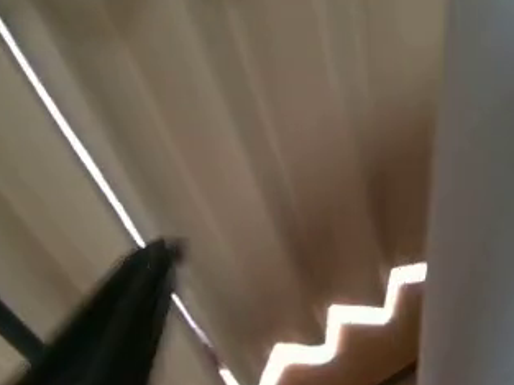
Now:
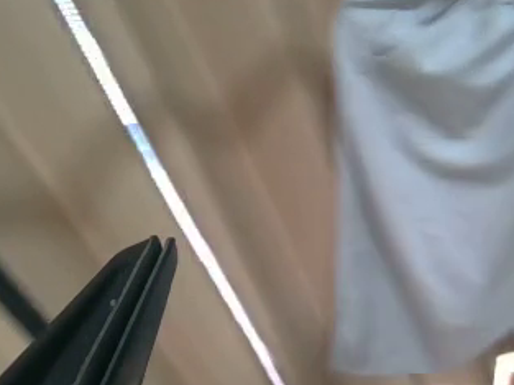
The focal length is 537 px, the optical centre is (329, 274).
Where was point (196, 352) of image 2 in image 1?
[82, 255]
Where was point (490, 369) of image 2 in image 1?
[383, 281]
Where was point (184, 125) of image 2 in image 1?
[50, 13]
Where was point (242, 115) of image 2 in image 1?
[115, 7]
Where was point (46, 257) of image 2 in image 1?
out of view
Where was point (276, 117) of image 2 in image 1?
[152, 12]
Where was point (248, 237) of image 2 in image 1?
[130, 138]
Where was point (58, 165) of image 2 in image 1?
out of view
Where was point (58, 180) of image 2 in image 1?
out of view
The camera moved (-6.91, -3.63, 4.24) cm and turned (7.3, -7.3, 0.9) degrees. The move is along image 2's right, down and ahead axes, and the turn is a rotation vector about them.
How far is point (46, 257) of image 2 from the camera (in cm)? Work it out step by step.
In image 1: out of view, so can't triangulate
Depth ≈ 64.1 cm
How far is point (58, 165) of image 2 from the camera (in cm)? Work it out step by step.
In image 1: out of view, so can't triangulate
Depth ≈ 60.3 cm
